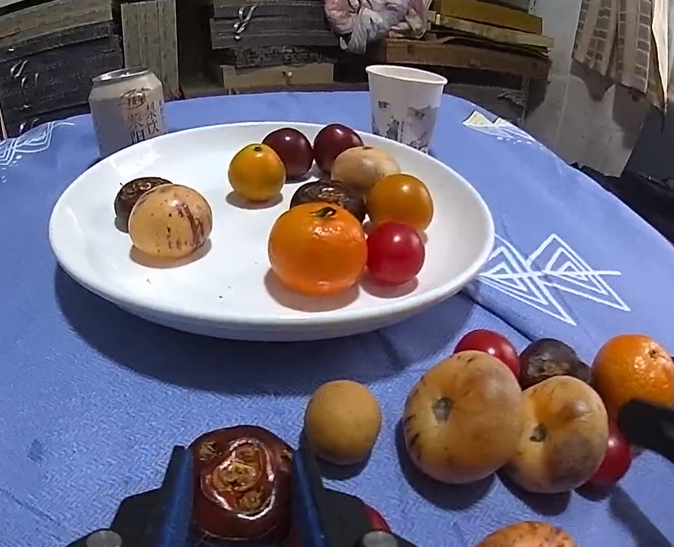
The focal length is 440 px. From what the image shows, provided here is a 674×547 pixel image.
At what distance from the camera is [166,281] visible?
20.6cm

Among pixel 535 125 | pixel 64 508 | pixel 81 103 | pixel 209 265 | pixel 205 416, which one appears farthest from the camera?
pixel 535 125

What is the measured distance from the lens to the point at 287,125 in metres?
0.355

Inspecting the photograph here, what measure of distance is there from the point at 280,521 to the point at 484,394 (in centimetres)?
7.4

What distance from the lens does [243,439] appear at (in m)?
0.123

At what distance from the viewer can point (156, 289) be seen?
200 millimetres

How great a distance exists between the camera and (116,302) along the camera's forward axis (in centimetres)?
15.3

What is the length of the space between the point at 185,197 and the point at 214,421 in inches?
4.67

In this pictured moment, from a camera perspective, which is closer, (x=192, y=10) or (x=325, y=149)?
(x=325, y=149)

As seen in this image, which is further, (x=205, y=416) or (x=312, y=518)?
(x=205, y=416)

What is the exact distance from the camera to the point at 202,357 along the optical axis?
0.582ft

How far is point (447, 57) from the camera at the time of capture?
129.1 cm

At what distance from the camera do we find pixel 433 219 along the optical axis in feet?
0.913

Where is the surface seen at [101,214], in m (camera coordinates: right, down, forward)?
(-0.143, -0.042, 0.243)

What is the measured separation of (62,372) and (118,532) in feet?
0.393

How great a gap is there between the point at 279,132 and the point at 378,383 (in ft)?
0.685

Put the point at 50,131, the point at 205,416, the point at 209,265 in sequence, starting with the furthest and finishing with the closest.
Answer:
1. the point at 50,131
2. the point at 209,265
3. the point at 205,416

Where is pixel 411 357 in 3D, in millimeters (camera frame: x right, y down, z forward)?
(34, 36, 192)

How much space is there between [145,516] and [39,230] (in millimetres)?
267

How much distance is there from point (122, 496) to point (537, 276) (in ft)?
0.858

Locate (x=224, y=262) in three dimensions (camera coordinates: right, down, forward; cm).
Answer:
(-5.9, -0.7, 22.6)

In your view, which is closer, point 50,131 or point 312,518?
point 312,518

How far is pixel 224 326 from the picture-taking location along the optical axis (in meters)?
0.149
